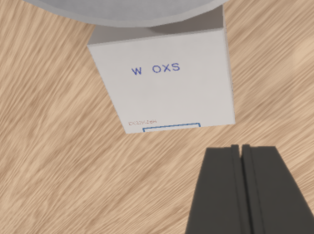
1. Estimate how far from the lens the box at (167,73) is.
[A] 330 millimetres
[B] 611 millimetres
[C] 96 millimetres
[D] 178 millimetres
D
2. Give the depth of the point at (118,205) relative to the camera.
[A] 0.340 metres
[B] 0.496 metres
A
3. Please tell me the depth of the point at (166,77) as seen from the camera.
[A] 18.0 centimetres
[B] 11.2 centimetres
A
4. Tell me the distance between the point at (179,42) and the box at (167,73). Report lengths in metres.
0.019 metres.
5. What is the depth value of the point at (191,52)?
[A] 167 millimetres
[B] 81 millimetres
A
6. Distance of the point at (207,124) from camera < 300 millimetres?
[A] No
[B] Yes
B
